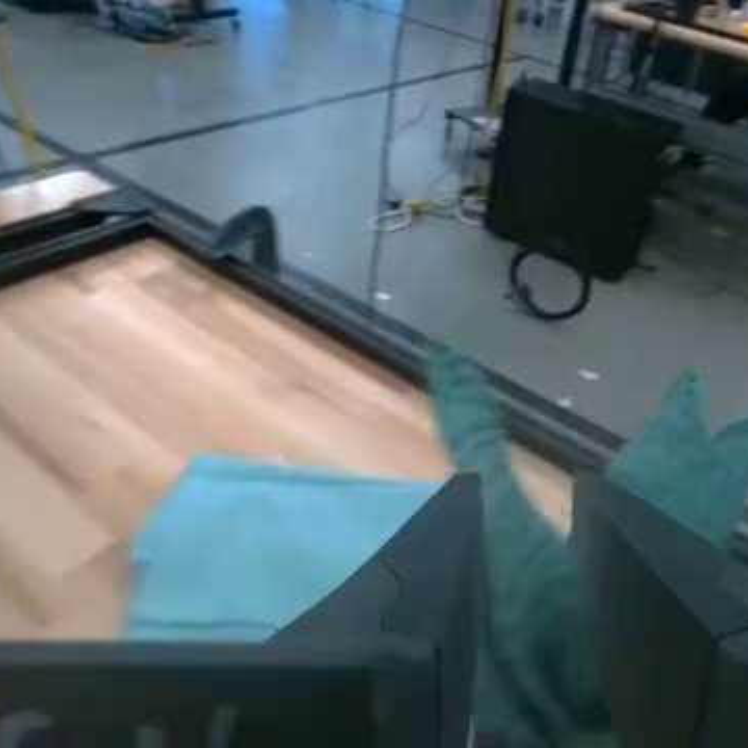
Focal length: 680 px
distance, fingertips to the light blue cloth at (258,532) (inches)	14.3
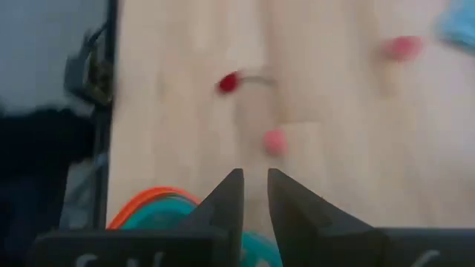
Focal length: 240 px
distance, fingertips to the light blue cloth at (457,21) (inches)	14.0
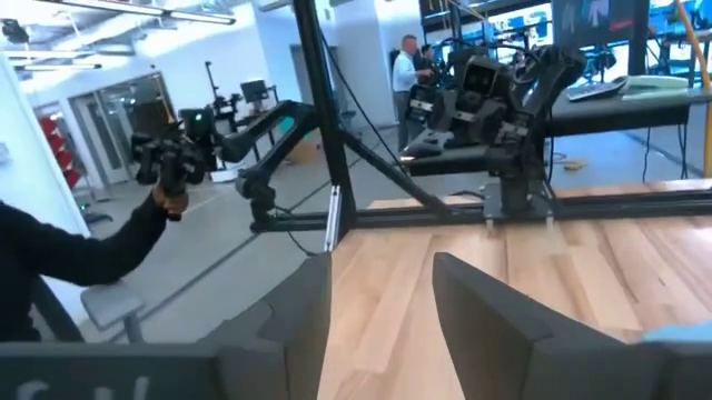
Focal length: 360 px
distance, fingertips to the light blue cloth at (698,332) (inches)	17.3
